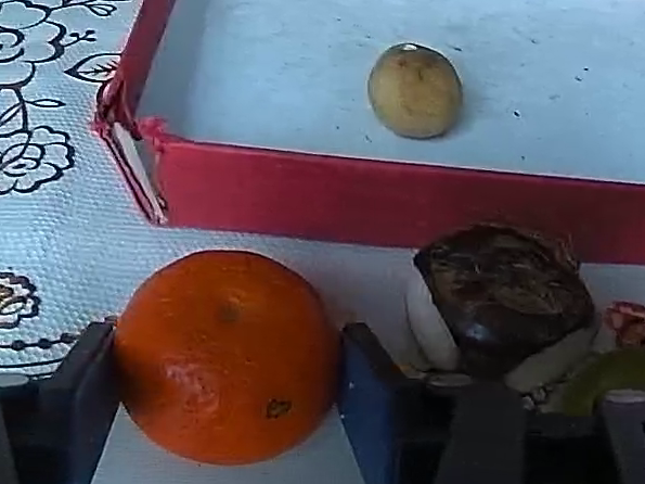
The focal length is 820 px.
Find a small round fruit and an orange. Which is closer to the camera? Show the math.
Small round fruit: pixel (412, 84), depth ≈ 23.3 cm
Orange: pixel (226, 343), depth ≈ 13.6 cm
Depths: 13.6 < 23.3
Answer: orange
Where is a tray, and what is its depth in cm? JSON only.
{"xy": [642, 74], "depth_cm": 28.8}
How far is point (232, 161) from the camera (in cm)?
18.6
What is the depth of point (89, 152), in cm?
23.4
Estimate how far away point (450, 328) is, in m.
0.17
